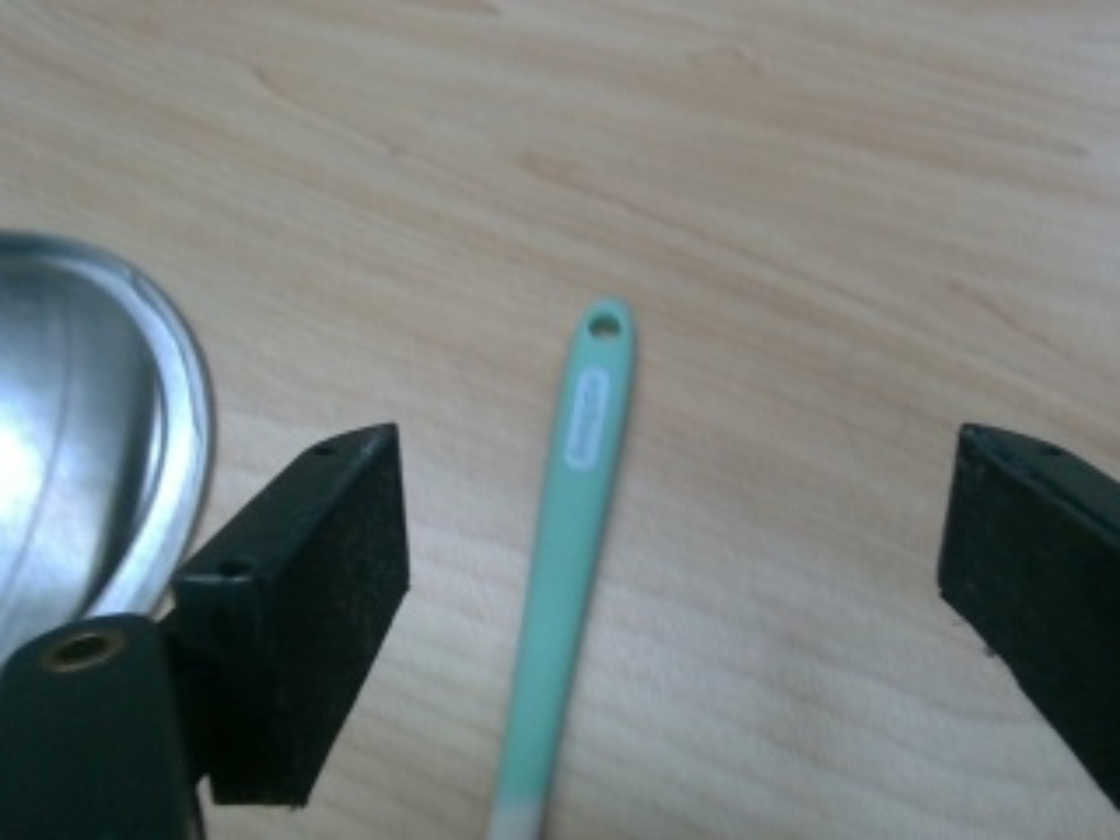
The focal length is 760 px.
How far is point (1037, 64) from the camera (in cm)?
22.0
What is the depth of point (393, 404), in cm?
17.6
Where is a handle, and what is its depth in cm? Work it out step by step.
Pixel: (572, 561)
Opposite edges: (531, 565), (593, 576)
Span in the image = √((593 − 531)² + (576 − 565)²) = 63 px
Actual span ≈ 1.3 cm
Distance from the camera = focal length × actual span / span in the image = 760 × 1.3 / 63 = 15.7 cm
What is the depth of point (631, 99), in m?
0.217
